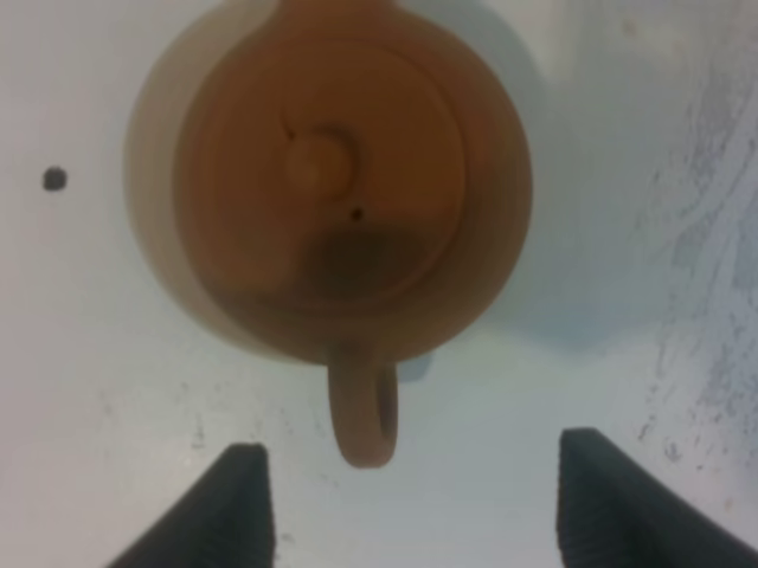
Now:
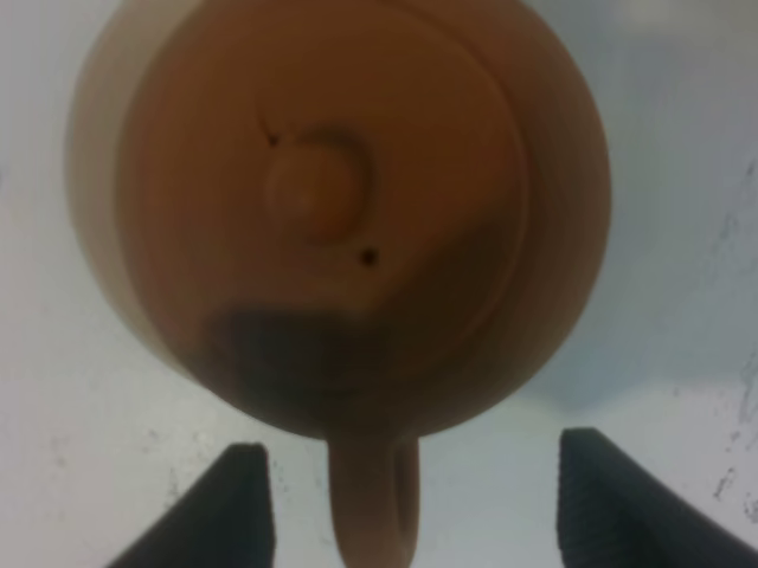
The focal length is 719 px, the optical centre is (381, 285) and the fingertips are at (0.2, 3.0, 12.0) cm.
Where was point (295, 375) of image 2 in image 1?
[304, 306]
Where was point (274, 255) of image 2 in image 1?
[290, 214]
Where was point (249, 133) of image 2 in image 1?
[274, 131]
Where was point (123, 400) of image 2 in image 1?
[161, 358]
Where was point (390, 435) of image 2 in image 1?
[374, 355]
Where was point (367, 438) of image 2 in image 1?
[357, 358]
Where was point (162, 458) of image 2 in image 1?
[191, 406]
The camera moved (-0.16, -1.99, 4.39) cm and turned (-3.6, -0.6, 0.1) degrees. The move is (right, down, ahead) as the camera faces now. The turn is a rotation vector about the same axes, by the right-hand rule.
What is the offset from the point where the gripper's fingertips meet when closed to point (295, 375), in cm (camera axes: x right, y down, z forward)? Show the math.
Same point in image 1: (304, 306)
Lens distortion: small
Corrected for the turn = (304, 306) rotated by (3.6, 0.6, -0.1) degrees = (312, 261)
Parallax in y = 261 - 375 = -114 px
Pixels from centre = 261 - 285 = -24 px
Depth = (focal length × move down - pixels from centre × move ahead) / parallax = (719 × (-1.99) - (-24) × 4.39) / (-114) = (-1430.81 - (-105.36)) / (-114) = -1325.45 / (-114) = 11.6 cm
Right of the camera = (x - centre x) × depth / focal length = (295 - 381) × 11.6 / 719 = -1.4 cm
Down from the camera = (y - centre y) × depth / focal length = (375 - 285) × 11.6 / 719 = 1.5 cm
Offset = (right, down, depth) - fingertips = (-1.4, 1.5, 11.6) - (0.2, 3.0, 12.0) = (-1.6, -1.5, -0.4) cm
If I closed now, would that point be between the fingertips? maybe
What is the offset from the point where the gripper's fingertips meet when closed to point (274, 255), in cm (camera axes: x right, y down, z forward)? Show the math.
Same point in image 1: (290, 214)
Lens distortion: small
Corrected for the turn = (290, 214) rotated by (3.6, 0.6, -0.1) degrees = (297, 168)
Parallax in y = 168 - 255 = -87 px
Pixels from centre = 168 - 285 = -117 px
Depth = (focal length × move down - pixels from centre × move ahead) / parallax = (719 × (-1.99) - (-117) × 4.39) / (-87) = (-1430.81 - (-513.63)) / (-87) = -917.18 / (-87) = 10.5 cm
Right of the camera = (x - centre x) × depth / focal length = (274 - 381) × 10.5 / 719 = -1.6 cm
Down from the camera = (y - centre y) × depth / focal length = (255 - 285) × 10.5 / 719 = -0.4 cm
Offset = (right, down, depth) - fingertips = (-1.6, -0.4, 10.5) - (0.2, 3.0, 12.0) = (-1.8, -3.4, -1.5) cm
If I closed now, would that point be between the fingertips? no
